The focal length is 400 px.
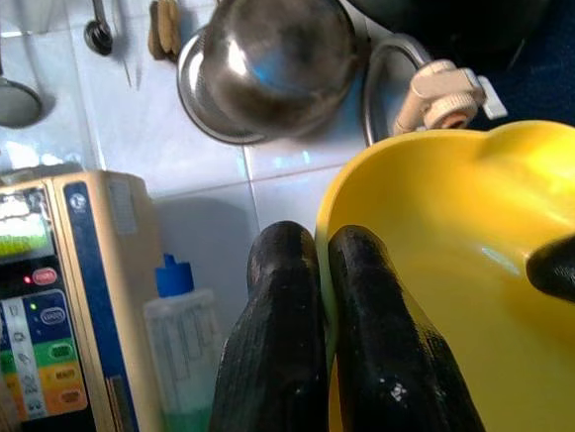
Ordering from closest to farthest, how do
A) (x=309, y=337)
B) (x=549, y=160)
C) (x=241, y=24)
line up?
1. (x=309, y=337)
2. (x=549, y=160)
3. (x=241, y=24)

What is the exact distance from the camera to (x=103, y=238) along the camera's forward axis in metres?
0.329

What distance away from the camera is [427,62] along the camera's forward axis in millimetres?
351

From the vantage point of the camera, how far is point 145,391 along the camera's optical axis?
33.0 centimetres

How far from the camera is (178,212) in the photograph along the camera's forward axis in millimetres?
523

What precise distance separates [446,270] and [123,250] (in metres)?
0.273

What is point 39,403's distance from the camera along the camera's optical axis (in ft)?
1.068

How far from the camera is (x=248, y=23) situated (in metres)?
0.399

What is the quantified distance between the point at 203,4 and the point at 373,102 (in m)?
0.259

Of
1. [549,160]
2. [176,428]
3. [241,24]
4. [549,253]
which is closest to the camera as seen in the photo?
[549,253]

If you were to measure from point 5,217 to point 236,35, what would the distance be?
0.267 m

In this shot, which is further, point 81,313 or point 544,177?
point 81,313

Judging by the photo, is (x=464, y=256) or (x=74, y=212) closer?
(x=464, y=256)

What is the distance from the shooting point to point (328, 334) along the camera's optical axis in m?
0.080

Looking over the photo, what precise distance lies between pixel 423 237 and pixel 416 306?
0.343 feet

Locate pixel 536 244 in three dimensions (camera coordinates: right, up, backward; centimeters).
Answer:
(10.4, -1.2, -16.3)

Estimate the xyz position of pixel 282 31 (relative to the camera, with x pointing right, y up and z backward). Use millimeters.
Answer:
(-5, 186, -401)

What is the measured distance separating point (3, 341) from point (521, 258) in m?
0.379

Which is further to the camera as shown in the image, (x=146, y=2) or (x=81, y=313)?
(x=146, y=2)

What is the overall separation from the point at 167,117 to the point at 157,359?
12.62 inches

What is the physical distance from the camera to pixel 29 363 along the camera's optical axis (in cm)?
32.6

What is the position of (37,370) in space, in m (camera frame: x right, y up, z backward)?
(-0.206, -0.127, -0.326)

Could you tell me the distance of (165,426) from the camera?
0.330 meters
